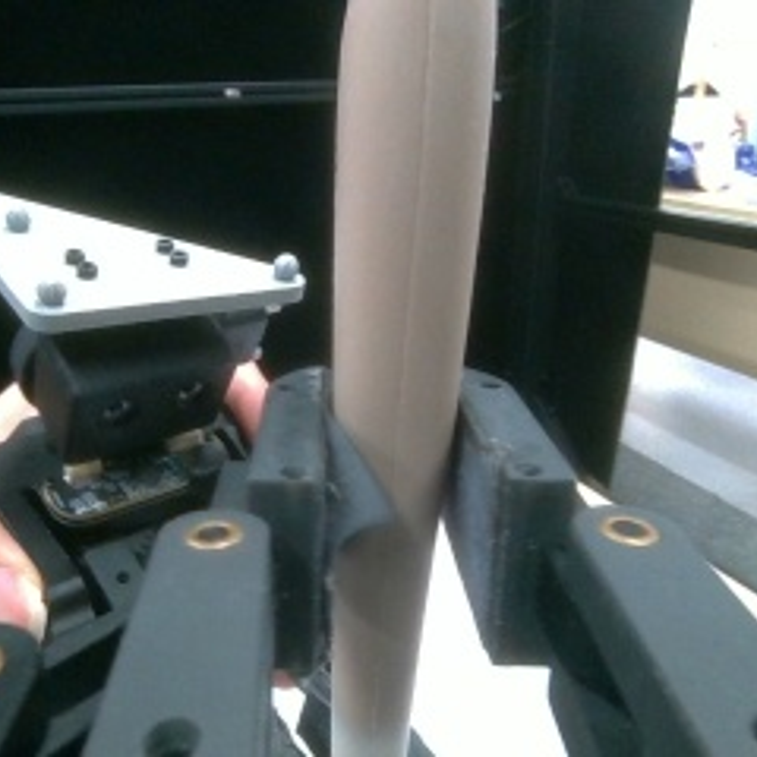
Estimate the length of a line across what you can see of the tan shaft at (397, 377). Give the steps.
True size ≈ 1.6 cm
Opposite edges: (336, 374), (459, 381)
Size in pixels = √((459 − 336)² + (381 − 374)²) = 123 px
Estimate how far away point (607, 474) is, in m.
1.565
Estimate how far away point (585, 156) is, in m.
1.399
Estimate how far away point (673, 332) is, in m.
1.885
